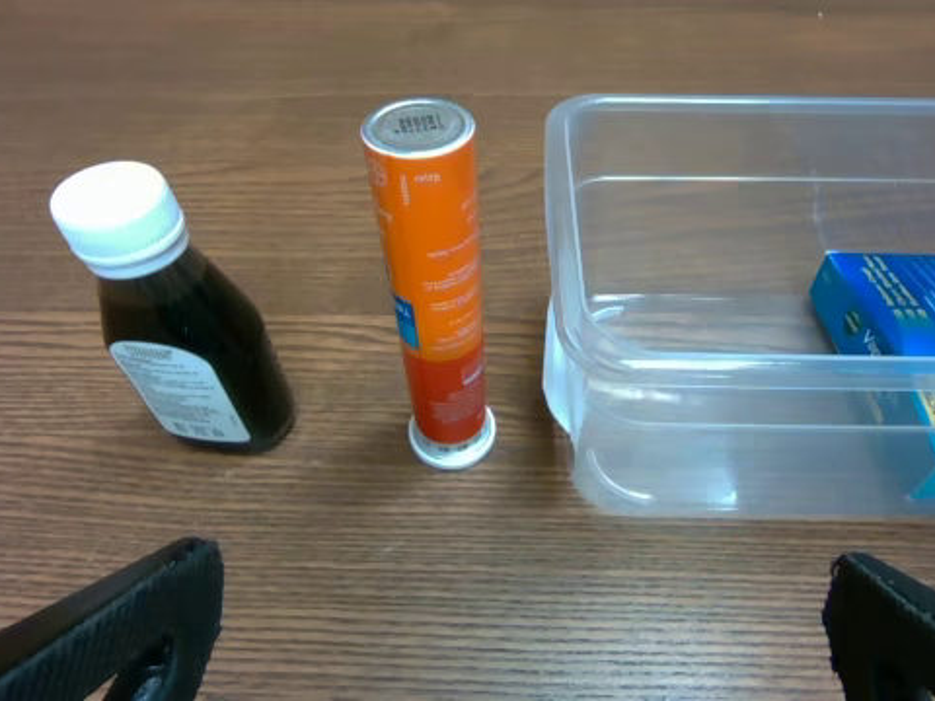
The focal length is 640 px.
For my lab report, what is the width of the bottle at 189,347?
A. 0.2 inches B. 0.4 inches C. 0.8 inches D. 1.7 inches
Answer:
D
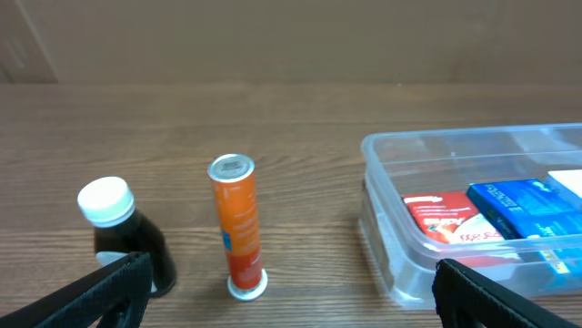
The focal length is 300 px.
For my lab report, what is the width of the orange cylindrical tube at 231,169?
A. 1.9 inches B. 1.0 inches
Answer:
B
